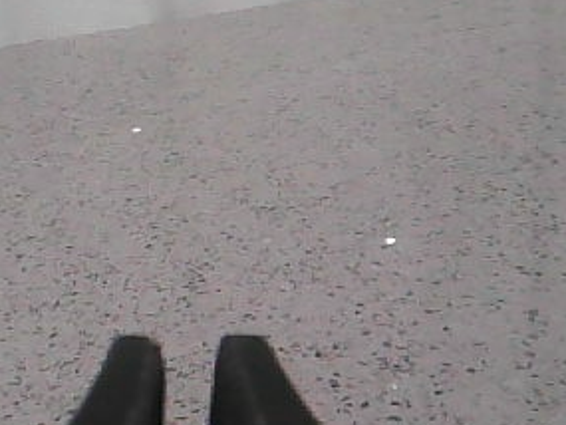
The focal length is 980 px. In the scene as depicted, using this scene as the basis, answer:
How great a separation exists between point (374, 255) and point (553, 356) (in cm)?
7.4

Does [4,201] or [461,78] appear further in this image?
[461,78]

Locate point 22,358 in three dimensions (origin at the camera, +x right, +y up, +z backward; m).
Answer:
(-0.079, -0.044, -0.297)

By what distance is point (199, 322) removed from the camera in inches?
12.04

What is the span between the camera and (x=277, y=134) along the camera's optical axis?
43.3 centimetres

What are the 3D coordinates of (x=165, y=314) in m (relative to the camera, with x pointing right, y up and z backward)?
(-0.037, -0.032, -0.311)

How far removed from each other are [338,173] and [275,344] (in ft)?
0.38

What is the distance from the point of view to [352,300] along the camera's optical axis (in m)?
0.31

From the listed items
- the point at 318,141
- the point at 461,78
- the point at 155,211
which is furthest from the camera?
the point at 461,78

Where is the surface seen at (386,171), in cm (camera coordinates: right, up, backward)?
(4.0, 1.6, -38.7)

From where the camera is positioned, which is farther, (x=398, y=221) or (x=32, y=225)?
(x=32, y=225)

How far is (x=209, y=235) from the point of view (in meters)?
0.35

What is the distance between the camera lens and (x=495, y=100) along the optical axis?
0.44 meters

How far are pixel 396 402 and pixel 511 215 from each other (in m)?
0.11

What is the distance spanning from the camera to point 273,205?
1.218 feet

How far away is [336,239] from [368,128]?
96 mm

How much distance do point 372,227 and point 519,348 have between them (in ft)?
0.27

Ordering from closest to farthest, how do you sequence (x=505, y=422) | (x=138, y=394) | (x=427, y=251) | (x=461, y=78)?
1. (x=138, y=394)
2. (x=505, y=422)
3. (x=427, y=251)
4. (x=461, y=78)

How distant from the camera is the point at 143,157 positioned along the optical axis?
0.42 metres

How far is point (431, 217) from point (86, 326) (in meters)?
0.13

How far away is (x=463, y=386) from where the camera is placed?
26.8cm

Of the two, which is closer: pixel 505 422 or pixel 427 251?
pixel 505 422

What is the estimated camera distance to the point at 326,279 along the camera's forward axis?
321 mm
